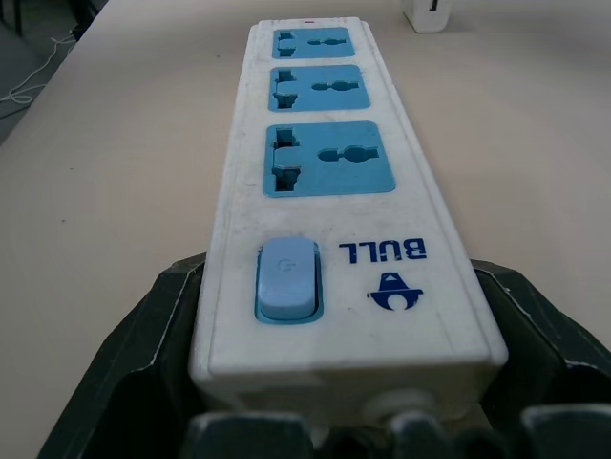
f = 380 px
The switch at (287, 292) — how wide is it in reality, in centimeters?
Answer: 1.1 cm
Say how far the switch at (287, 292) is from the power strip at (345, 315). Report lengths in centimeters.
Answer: 1.1 cm
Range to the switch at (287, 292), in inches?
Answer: 2.6 in
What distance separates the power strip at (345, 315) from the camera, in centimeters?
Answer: 6.6 cm
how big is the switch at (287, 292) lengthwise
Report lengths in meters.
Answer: 0.016 m
